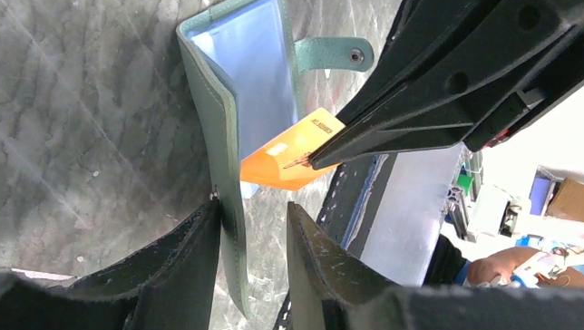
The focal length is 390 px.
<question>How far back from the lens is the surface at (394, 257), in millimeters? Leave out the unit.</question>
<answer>562</answer>
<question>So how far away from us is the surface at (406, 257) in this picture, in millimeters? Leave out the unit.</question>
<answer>627</answer>
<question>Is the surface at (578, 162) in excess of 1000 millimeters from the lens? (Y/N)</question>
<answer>Y</answer>
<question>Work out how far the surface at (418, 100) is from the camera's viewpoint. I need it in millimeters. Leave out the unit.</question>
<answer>168</answer>
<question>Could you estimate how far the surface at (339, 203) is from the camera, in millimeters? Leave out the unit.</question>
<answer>361</answer>
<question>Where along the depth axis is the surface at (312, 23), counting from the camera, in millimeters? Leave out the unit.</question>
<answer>257</answer>
